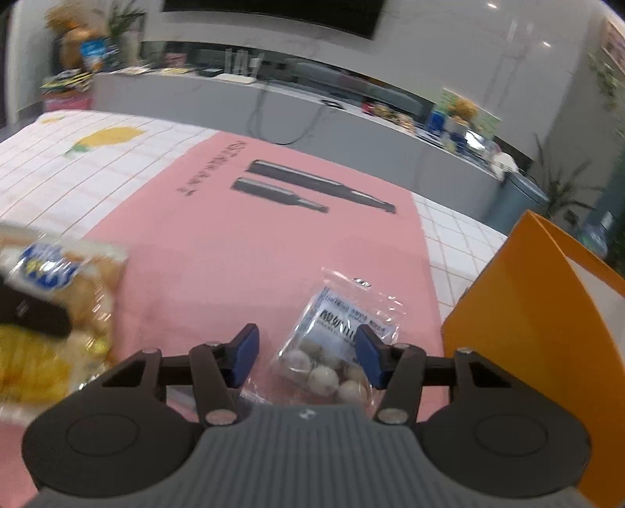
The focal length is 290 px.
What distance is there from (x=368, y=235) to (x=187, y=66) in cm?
166.6

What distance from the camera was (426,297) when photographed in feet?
0.73

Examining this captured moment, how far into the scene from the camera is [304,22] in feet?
3.59

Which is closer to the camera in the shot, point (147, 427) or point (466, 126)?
point (147, 427)

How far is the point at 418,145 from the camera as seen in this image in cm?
119.3

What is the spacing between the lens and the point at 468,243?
31.7 cm

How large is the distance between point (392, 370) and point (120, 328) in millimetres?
141

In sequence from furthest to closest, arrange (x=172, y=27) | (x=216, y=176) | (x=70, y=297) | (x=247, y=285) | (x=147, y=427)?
(x=172, y=27), (x=216, y=176), (x=247, y=285), (x=70, y=297), (x=147, y=427)

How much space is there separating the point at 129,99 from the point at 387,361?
5.725 feet

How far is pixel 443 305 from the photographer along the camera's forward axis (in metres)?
0.22

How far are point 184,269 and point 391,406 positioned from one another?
15.9 centimetres

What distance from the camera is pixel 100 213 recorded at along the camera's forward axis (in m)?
0.20

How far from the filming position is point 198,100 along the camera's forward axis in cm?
119.3

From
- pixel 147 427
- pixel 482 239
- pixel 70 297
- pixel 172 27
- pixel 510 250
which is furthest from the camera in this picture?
pixel 172 27

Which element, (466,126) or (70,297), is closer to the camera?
(70,297)

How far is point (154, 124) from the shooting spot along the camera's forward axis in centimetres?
35.1

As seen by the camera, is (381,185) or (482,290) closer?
(482,290)

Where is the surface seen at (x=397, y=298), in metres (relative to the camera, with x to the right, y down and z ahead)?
(0.067, 0.027, 0.214)

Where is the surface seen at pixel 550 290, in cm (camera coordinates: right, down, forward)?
(11.7, 1.4, 10.5)

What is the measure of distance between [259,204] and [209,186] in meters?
0.05

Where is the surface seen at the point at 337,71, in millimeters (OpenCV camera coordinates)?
(148, -979, 1273)

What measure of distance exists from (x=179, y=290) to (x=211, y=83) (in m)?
1.34

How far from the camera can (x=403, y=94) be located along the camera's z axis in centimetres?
129.0
